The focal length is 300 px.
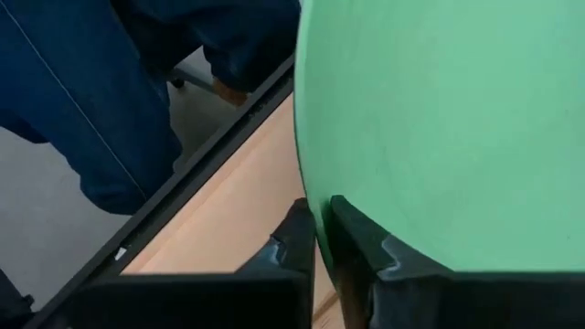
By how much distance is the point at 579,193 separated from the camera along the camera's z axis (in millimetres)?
142

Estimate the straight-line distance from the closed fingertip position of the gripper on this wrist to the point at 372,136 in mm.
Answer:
39

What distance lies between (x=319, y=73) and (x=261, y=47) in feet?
1.011

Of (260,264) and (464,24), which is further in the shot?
(464,24)

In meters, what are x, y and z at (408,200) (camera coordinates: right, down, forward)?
(0.051, 0.016, 0.131)

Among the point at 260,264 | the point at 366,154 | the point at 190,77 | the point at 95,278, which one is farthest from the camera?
the point at 190,77

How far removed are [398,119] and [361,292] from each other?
0.081 meters

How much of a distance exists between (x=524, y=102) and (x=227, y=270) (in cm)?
17.7

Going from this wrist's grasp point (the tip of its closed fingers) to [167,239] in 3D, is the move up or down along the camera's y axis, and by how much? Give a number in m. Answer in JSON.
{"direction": "down", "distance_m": 0.027}

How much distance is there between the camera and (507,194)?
0.465 feet

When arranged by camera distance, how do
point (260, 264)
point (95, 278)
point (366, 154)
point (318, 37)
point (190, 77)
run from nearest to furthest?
point (260, 264), point (318, 37), point (366, 154), point (95, 278), point (190, 77)

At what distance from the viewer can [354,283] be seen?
7.5 centimetres

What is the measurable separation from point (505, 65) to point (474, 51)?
0.059ft

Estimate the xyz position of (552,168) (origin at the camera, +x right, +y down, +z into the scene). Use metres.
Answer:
(0.127, 0.002, 0.143)

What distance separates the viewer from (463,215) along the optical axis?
138 mm

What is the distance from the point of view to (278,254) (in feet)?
0.210

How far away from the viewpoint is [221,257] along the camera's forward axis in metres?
0.172

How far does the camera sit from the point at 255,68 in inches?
15.85

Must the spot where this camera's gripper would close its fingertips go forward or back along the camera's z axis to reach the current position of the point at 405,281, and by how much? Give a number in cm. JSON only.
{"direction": "back", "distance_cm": 5.7}

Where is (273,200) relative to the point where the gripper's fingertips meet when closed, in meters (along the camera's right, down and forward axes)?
(-0.022, 0.004, 0.069)

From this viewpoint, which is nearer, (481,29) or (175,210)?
(481,29)

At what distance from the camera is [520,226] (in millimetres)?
140

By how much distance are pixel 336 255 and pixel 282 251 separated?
2.9 cm

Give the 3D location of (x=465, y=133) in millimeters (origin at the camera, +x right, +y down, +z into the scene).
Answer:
(81, -14, 137)

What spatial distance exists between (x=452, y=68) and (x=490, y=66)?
0.021 metres

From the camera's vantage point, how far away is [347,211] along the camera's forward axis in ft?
0.295
